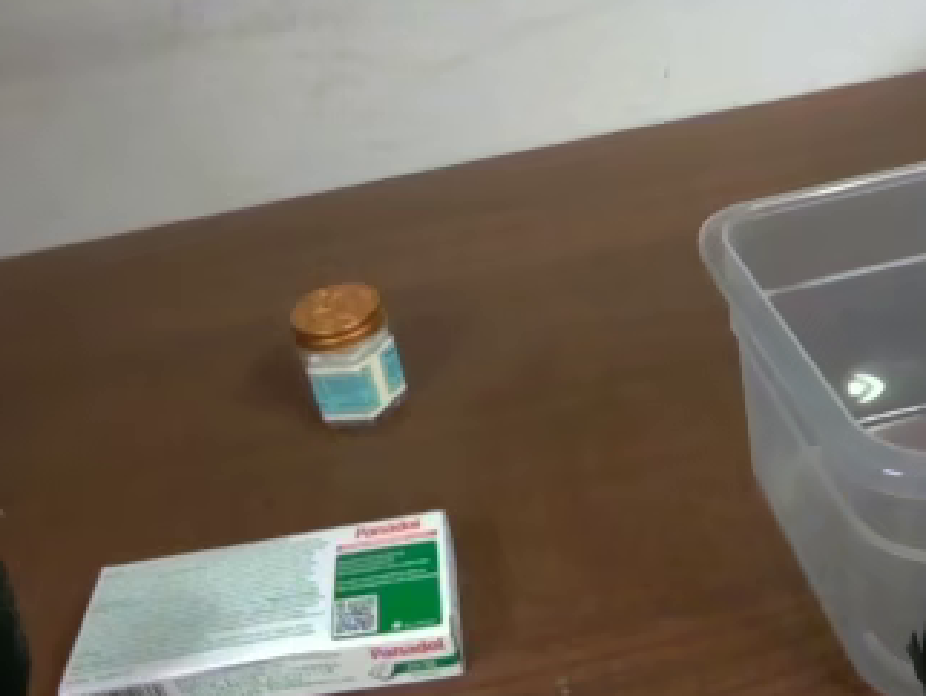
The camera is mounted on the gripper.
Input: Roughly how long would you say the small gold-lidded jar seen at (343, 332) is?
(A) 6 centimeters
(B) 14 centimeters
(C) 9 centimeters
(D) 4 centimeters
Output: A
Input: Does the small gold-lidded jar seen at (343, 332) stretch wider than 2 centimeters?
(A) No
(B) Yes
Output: B
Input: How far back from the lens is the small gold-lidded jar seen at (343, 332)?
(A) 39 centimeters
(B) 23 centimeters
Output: A
